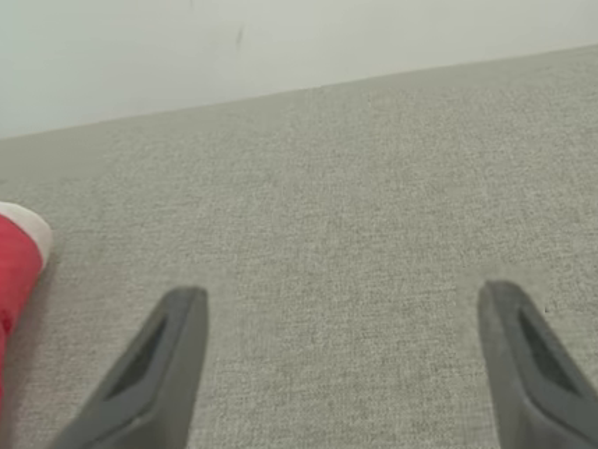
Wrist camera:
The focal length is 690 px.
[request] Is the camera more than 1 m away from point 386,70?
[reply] no
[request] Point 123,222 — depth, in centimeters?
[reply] Close to 32.1 cm.
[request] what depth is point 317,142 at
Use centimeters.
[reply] It's roughly 35.8 cm from the lens.
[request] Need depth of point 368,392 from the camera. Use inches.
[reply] About 8.1 in from the camera.
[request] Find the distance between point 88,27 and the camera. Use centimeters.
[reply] It's 64.1 cm away.
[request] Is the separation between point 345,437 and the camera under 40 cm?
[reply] yes
